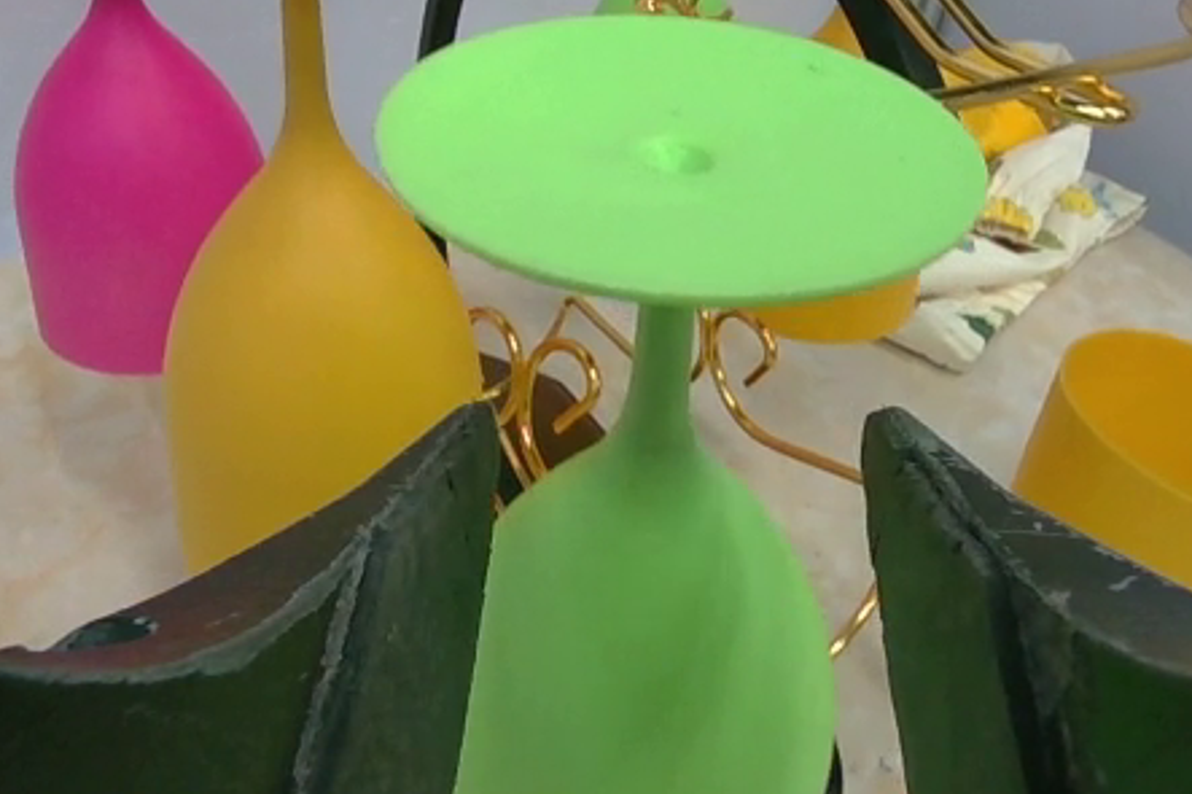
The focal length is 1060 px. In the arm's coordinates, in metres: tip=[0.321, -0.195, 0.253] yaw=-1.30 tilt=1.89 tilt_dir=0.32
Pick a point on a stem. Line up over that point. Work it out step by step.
Stem: at (657, 415)
Spot straight below the gripper: (682, 432)
Error right in the picture ≈ -0.004 m
Error up in the picture ≈ -0.004 m
Picture right, in the arm's axes = (cos(yaw), sin(yaw)) = (cos(-1.30), sin(-1.30)) = (0.267, -0.964)
Picture up, in the arm's axes = (-sin(yaw), cos(yaw)) = (0.964, 0.267)
Move = error right * picture right + error up * picture up = -0.004 * (0.267, -0.964) + (-0.004) * (0.964, 0.267) = (-0.005, 0.003) m
New position = tip + move = (0.321, -0.195) + (-0.005, 0.003) = (0.316, -0.192) m
Length of the move = sqrt((-0.005)^2 + 0.003^2) = 0.006 m
Lined up already (within 0.02 m)? 0.006 < 0.02, so yes
